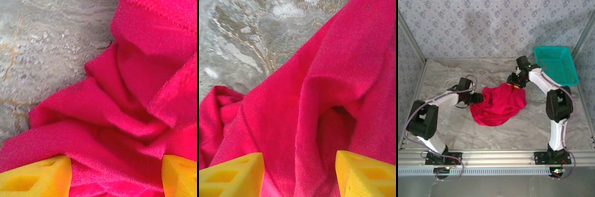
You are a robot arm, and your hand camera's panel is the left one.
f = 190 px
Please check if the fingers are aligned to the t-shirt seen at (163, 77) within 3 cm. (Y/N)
N.
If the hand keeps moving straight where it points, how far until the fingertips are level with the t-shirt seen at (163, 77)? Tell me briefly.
Around 1.1 cm to go.
